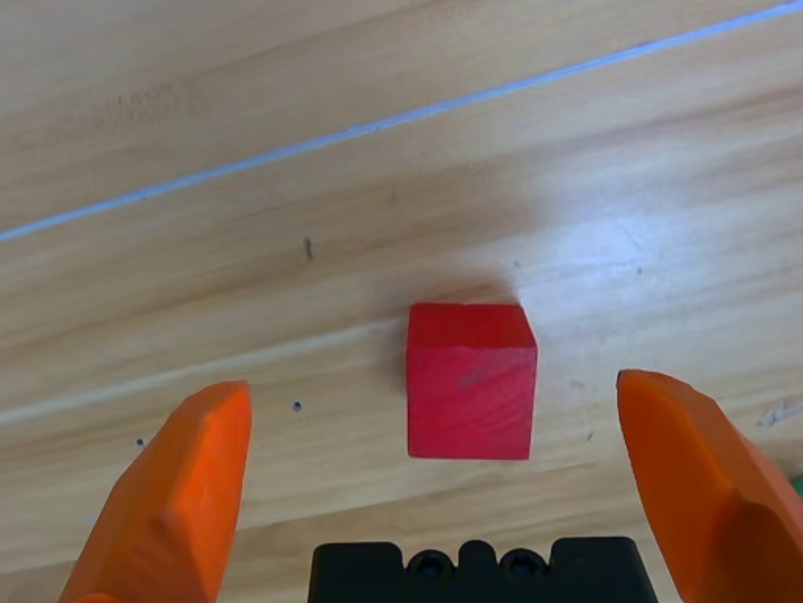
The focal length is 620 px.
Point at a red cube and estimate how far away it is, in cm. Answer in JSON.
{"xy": [469, 378], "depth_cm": 19.1}
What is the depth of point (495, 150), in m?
0.201
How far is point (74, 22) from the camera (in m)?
0.192
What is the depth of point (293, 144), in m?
0.204
